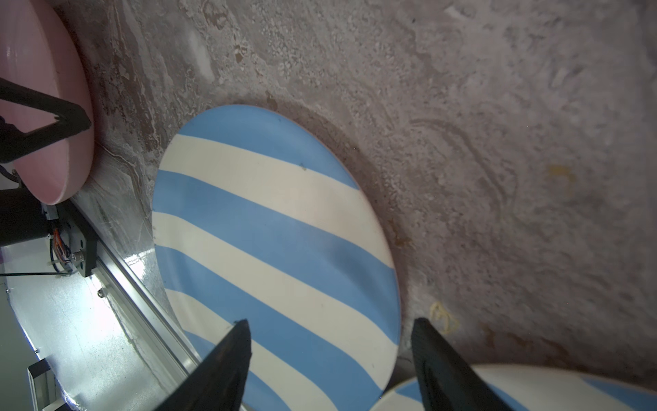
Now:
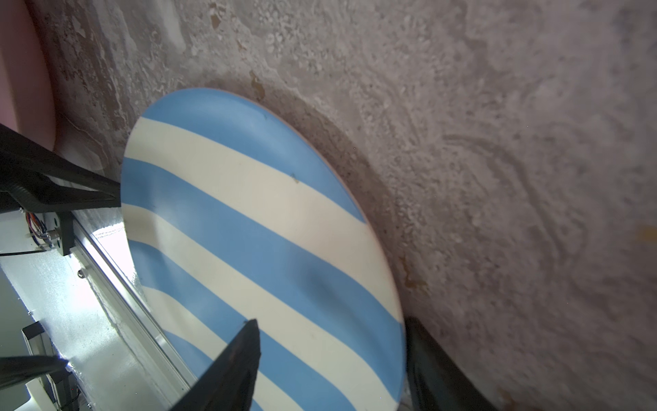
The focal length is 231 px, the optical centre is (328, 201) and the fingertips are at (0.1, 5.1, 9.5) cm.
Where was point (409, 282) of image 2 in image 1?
[398, 240]
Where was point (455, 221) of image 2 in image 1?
[427, 183]
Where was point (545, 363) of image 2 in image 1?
[509, 289]
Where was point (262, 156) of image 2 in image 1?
[276, 153]
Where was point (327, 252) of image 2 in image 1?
[333, 225]
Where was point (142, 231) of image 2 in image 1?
[169, 237]
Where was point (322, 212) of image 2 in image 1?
[326, 191]
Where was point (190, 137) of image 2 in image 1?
[217, 147]
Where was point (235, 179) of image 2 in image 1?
[254, 176]
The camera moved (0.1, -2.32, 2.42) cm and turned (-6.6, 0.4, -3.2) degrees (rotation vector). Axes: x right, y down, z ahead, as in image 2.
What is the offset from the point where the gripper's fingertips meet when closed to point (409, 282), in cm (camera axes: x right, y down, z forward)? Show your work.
Same point in image 1: (398, 240)
Lens distortion: small
With the camera's turn undone = (398, 240) rotated by (6.6, -0.4, 3.2) degrees = (394, 217)
Shift in y = 217 − 282 = -65 px
Pixels from centre = 217 − 201 = 16 px
Depth = (focal length × move down − pixels from centre × move ahead) / shift = (231 × (-2.32) − 16 × 2.42) / (-65) = (-535.92 − 38.72) / (-65) = -574.64 / (-65) = 8.8 cm
Right of the camera ≈ 3.1 cm
Down from the camera ≈ 2.9 cm
From the fingertips = (right, down, depth) − fingertips = (3.1, 2.9, 8.8) − (0.1, 5.1, 9.5) = (3.0, -2.2, -0.7) cm
Between the fingers? no
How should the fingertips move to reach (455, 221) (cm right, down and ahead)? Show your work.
Same point in image 1: (427, 183)
Lens distortion: small
With the camera's turn undone = (427, 183) rotated by (6.6, -0.4, 3.2) degrees = (428, 162)
Shift in y = 162 − 221 = -59 px
Pixels from centre = 162 − 201 = -39 px
Depth = (focal length × move down − pixels from centre × move ahead) / shift = (231 × (-2.32) − (-39) × 2.42) / (-59) = (-535.92 − (-94.38)) / (-59) = -441.54 / (-59) = 7.5 cm
Right of the camera = (x − centre x) × depth / focal length = (455 − 328) × 7.5 / 231 = 4.1 cm
Down from the camera = (y − centre y) × depth / focal length = (221 − 201) × 7.5 / 231 = 0.6 cm
From the fingertips = (right, down, depth) − fingertips = (4.1, 0.6, 7.5) − (0.1, 5.1, 9.5) = (4.0, -4.5, -2.0) cm
Between the fingers? no
